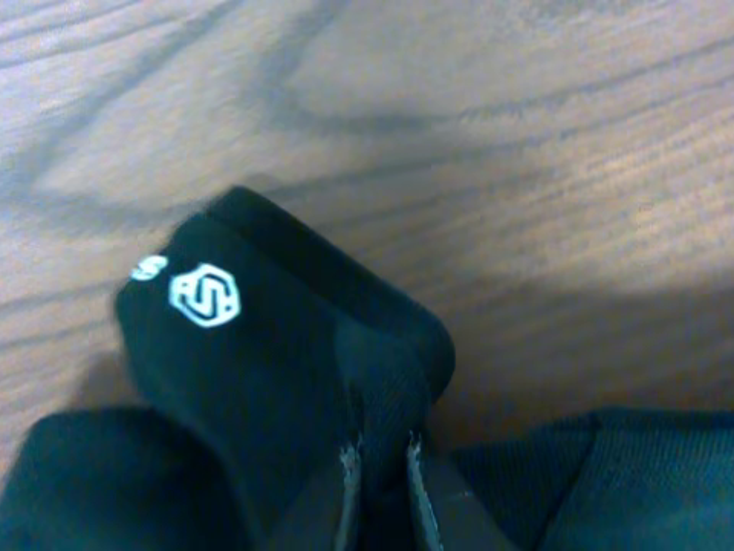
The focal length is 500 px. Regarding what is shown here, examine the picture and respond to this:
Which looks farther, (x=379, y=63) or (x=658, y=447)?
(x=379, y=63)

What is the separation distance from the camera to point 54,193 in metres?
0.167

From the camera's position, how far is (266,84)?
0.164 meters

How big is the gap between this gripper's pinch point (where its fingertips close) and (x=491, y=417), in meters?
0.054

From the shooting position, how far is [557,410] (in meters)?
0.136

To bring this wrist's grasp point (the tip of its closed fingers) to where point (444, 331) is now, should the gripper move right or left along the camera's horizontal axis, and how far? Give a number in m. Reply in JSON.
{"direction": "right", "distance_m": 0.019}

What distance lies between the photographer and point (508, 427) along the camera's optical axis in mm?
137

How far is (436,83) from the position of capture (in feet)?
0.516

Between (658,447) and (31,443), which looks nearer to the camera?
(658,447)

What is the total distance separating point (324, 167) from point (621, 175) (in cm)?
9.0

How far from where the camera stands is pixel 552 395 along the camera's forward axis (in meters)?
0.137

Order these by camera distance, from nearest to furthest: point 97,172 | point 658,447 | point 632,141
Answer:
point 658,447, point 632,141, point 97,172

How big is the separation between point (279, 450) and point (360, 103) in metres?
0.107

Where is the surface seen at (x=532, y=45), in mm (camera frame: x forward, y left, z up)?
(155, -53, 73)

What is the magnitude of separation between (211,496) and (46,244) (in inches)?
3.85

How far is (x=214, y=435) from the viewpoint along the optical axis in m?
0.138

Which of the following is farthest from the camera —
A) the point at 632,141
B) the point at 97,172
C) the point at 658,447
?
the point at 97,172

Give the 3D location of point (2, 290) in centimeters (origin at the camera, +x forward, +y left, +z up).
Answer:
(16.4, 11.8, -0.5)

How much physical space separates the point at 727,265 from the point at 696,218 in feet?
0.052

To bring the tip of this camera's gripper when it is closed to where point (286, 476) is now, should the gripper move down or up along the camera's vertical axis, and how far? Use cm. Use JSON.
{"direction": "down", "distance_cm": 2.0}

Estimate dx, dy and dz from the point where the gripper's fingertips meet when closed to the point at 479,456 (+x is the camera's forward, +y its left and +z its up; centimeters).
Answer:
(3.9, -2.8, -1.6)

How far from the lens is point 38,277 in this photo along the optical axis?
163mm

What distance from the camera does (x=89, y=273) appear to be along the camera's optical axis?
161 millimetres

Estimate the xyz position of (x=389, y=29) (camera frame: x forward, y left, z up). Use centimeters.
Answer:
(16.2, -0.7, 8.1)

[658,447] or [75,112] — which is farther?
[75,112]

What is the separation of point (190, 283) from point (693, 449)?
5.58 inches

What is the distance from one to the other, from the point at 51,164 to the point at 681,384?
208mm
